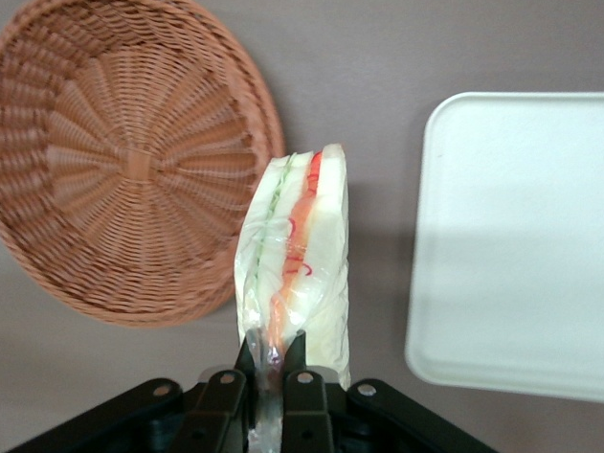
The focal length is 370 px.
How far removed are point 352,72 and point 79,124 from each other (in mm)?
264

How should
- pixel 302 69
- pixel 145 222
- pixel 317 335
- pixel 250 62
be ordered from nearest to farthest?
pixel 317 335 < pixel 250 62 < pixel 302 69 < pixel 145 222

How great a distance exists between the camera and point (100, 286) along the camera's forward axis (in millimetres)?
365

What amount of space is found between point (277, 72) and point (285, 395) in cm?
29.6

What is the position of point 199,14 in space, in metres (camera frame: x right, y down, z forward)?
(-0.077, -0.160, 0.281)

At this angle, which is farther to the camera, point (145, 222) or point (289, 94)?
point (145, 222)

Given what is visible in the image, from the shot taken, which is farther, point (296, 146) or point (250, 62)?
point (296, 146)

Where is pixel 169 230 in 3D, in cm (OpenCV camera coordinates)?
(-12.9, 0.4, 36.4)

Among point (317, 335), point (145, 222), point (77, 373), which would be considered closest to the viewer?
point (317, 335)

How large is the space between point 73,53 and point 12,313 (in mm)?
301

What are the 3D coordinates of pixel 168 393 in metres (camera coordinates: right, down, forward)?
(-0.039, 0.048, 0.107)

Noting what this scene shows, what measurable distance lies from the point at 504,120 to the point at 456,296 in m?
0.161

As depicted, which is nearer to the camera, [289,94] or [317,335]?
[317,335]

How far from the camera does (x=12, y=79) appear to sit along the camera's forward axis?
1.090ft

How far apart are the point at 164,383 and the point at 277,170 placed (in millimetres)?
125

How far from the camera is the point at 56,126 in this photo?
0.365 meters

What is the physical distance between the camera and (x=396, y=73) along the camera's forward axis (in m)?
0.320

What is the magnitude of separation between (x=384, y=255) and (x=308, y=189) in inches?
7.40

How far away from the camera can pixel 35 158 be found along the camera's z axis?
1.204ft

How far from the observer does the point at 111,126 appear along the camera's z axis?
352 mm

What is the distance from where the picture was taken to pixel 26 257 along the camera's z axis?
0.353 meters

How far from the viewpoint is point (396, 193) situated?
338mm

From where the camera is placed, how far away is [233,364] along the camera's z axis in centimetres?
39.6
